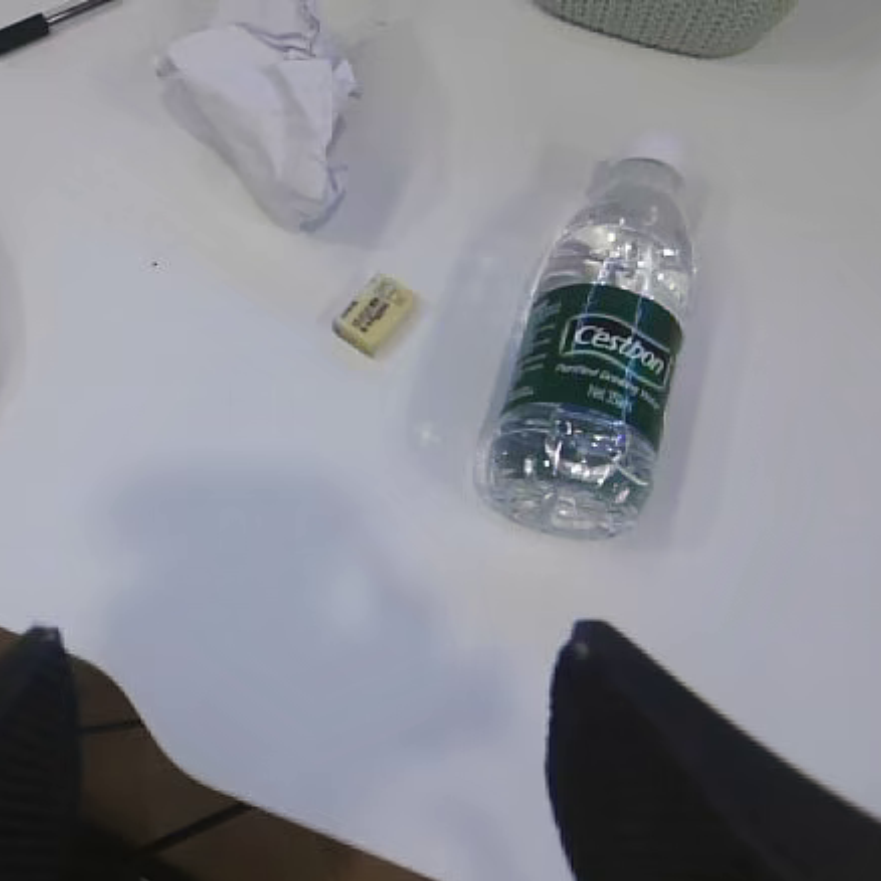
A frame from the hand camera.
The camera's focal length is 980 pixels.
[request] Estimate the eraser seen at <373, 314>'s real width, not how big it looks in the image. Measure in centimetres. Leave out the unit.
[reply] 3.5
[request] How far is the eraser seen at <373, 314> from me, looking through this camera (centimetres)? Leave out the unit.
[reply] 41.8
